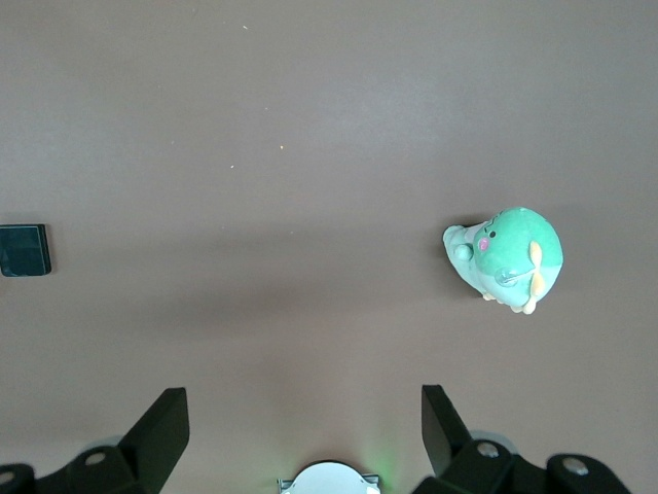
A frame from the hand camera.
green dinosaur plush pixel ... (509,257)
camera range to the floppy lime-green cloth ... not in frame
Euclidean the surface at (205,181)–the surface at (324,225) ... 20 centimetres
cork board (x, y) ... no cork board visible
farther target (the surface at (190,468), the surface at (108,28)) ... the surface at (190,468)
